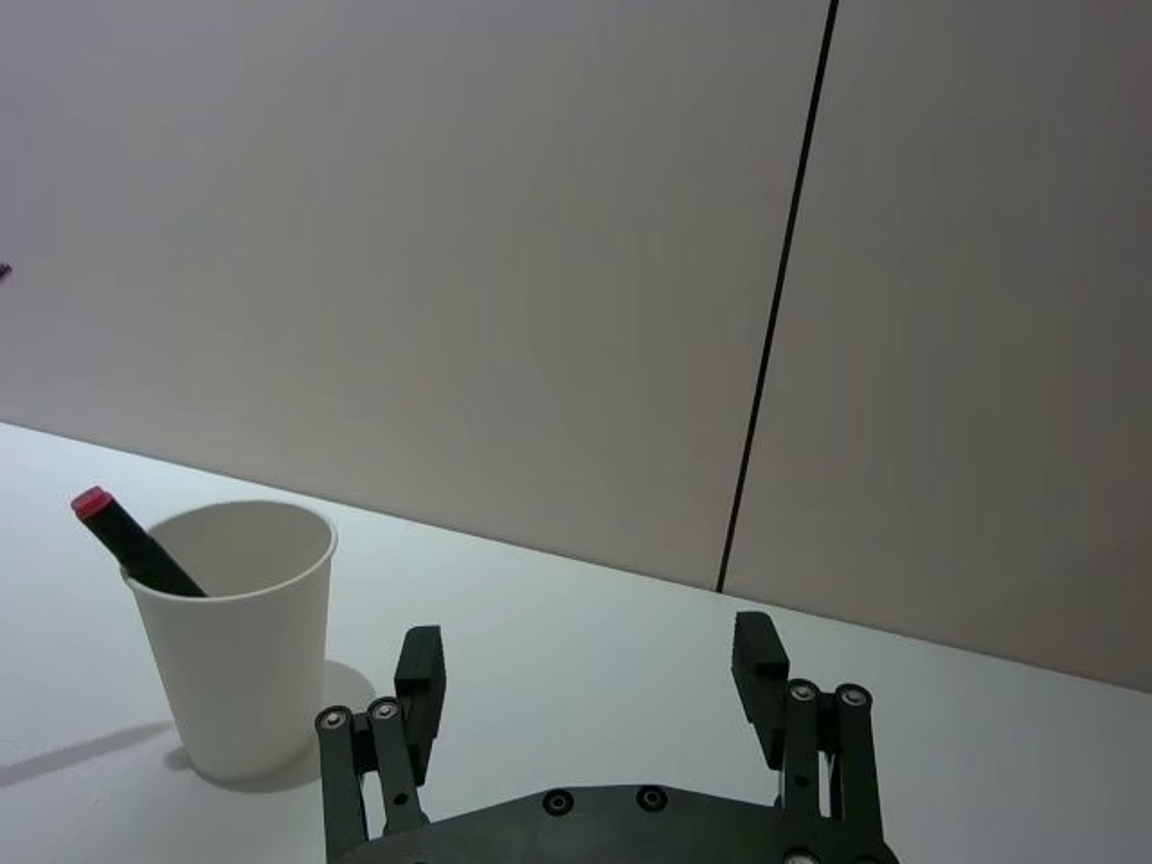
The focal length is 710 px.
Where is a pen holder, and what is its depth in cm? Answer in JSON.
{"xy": [227, 634], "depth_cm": 28.6}
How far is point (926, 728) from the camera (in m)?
0.408
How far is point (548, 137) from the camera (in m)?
0.445
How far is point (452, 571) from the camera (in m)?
0.509
